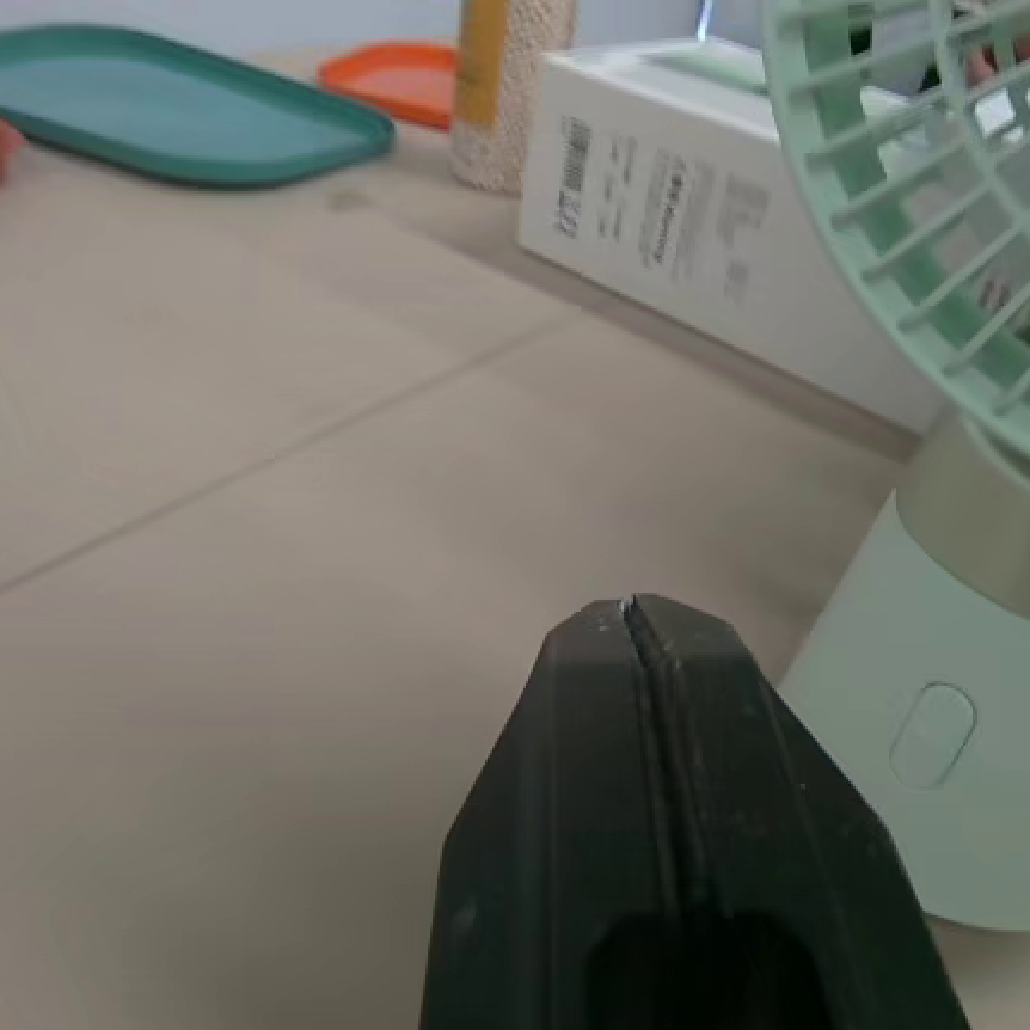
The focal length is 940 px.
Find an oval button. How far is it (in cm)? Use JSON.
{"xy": [933, 734], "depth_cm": 17.6}
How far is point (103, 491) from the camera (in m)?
0.258
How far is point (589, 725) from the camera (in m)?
0.069
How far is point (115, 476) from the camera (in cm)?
26.5
